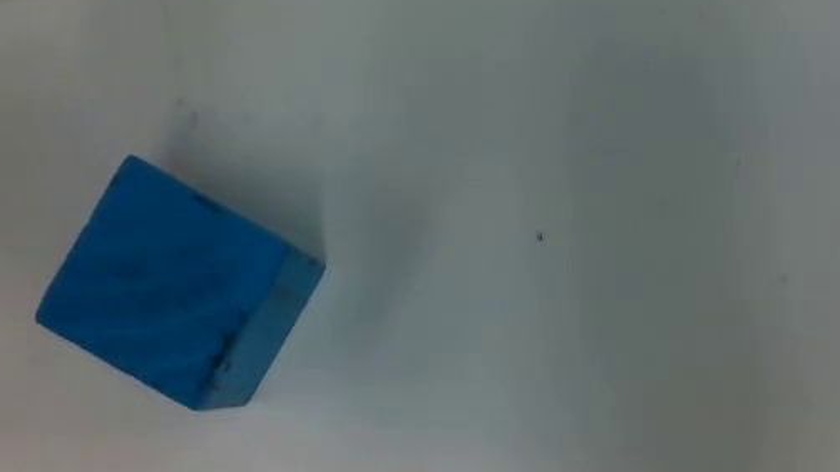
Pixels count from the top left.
1. Would a ruler show the block at (174, 288) as wider than 140 millimetres? Reply YES or NO.
NO
2. Give me the depth of the block at (174, 288). Use millimetres. A rough figure will do. Reply in plain English.
The camera sees the block at (174, 288) at a depth of 261 millimetres.
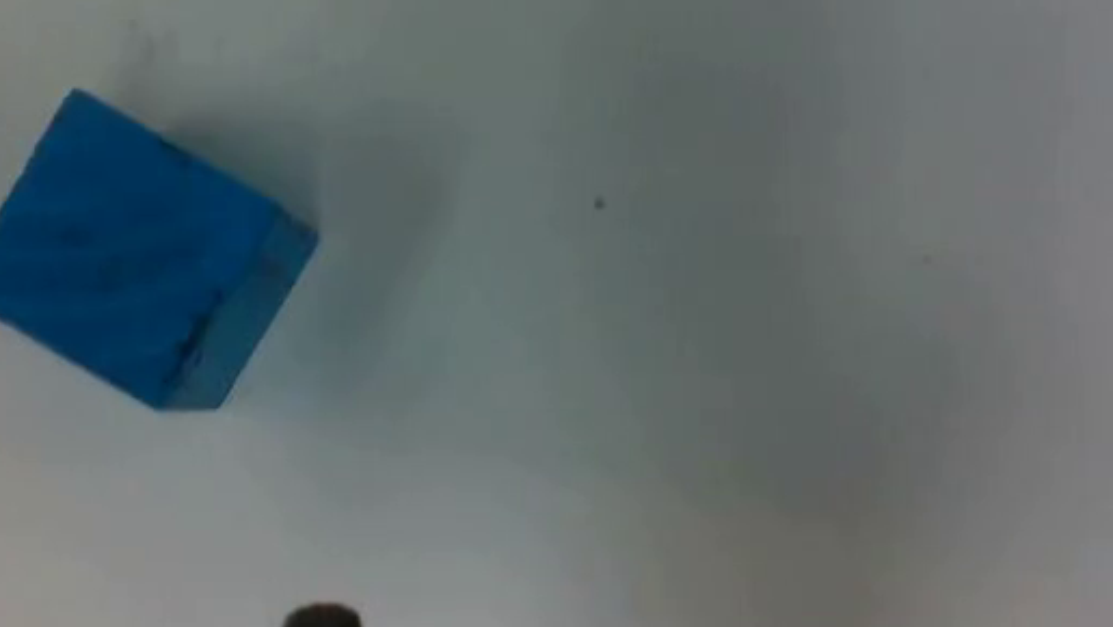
3. Would a ruler show the blue block at (130, 279) as wider than 40 millimetres? Reply YES or NO.
YES
4. Give me the depth of the blue block at (130, 279). Use millimetres. A rough figure will do. Reply in plain English.
The camera sees the blue block at (130, 279) at a depth of 261 millimetres.
